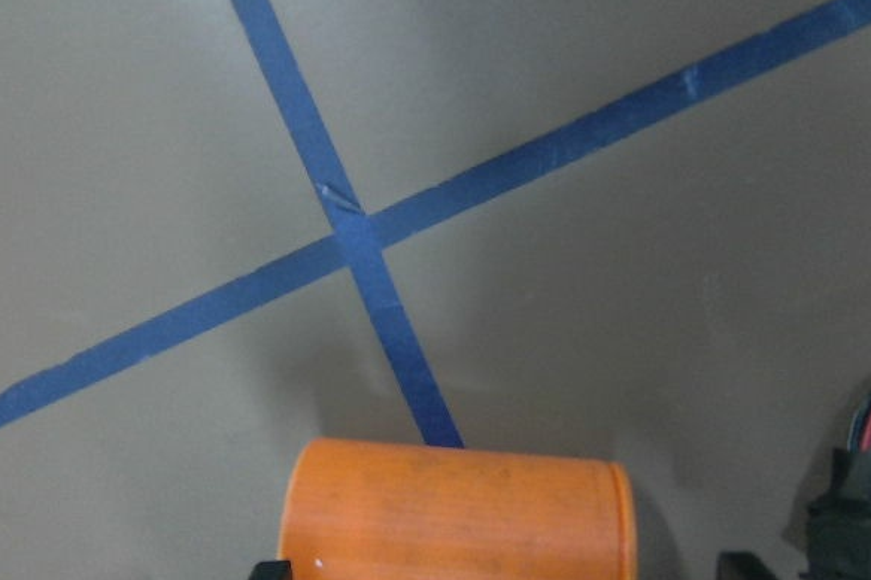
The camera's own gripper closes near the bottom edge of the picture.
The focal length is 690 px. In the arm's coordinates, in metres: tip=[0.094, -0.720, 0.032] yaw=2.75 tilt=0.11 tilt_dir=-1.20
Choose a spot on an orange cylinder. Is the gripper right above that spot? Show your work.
Orange cylinder: at (506, 549)
Going straight down, the gripper lands at: (499, 572)
Error right in the picture ~ 0.002 m
Error up in the picture ~ 0.006 m
Picture right, in the arm's axes = (cos(yaw), sin(yaw)) = (cos(2.75), sin(2.75)) = (-0.924, 0.382)
Picture up, in the arm's axes = (-sin(yaw), cos(yaw)) = (-0.382, -0.924)
Move = error right * picture right + error up * picture up = 0.002 * (-0.924, 0.382) + 0.006 * (-0.382, -0.924) = (-0.004, -0.005) m
Target = tip + move = (0.094, -0.720) + (-0.004, -0.005) = (0.090, -0.725) m
Length of the move = sqrt((-0.004)**2 + (-0.005)**2) = 0.006 m
Lined up (within 0.02 m)? 0.006 < 0.02, so yes
